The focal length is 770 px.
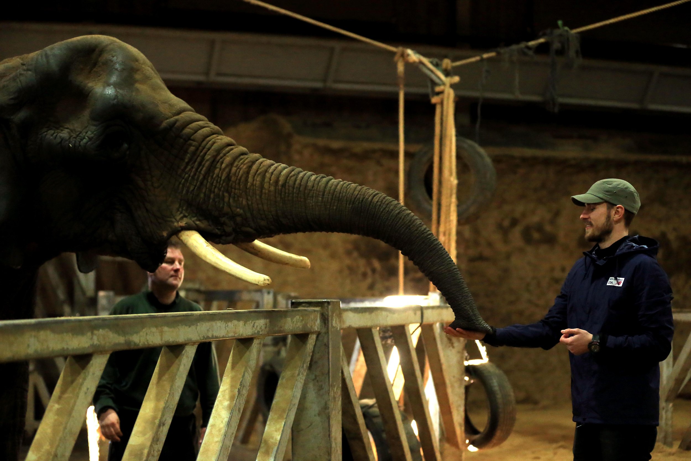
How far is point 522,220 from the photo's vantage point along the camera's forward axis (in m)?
8.70

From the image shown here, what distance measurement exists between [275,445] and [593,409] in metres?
1.05

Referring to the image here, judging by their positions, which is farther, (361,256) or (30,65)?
(361,256)

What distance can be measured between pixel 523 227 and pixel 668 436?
11.2ft

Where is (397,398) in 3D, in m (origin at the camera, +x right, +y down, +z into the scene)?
(0.27, 0.89, 4.08)

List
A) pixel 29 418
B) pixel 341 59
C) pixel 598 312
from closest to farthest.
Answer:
pixel 598 312 → pixel 29 418 → pixel 341 59

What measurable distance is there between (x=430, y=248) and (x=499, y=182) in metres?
6.26

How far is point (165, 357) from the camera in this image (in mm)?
1738

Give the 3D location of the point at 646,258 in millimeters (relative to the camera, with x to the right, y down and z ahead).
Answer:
(961, 90, 2471)

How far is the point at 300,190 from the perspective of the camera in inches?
102

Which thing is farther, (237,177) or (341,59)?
(341,59)

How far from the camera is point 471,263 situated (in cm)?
857

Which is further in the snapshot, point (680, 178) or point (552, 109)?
point (680, 178)

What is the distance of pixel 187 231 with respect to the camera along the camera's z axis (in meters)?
2.61

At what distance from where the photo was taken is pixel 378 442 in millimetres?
3527

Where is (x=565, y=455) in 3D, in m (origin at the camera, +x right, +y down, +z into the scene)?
(1.64, 1.67, 5.76)

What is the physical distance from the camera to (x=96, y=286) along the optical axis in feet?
26.4

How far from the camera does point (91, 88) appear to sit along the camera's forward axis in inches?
100

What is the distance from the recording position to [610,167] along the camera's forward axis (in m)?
8.74

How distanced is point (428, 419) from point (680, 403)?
5994 mm

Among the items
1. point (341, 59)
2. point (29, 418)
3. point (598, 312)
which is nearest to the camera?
point (598, 312)

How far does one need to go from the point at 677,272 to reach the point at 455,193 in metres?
5.19

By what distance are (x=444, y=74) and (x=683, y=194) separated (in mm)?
4958
